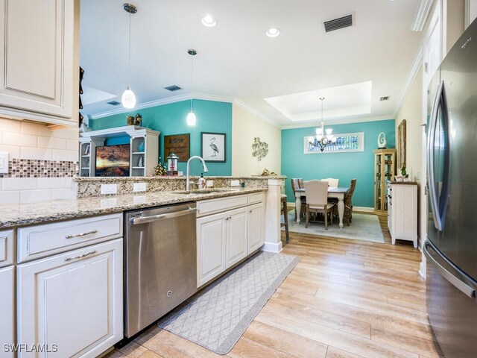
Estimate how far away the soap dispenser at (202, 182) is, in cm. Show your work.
Opposite edges: (202, 172), (202, 189)
Real span ≈ 21.9 cm
Apparent span = 189 − 172 = 17 px
Focal length ≈ 220 px
Distance from the camera = focal length × real span ÷ apparent span = 220 × 21.9 ÷ 17 = 283.4 cm
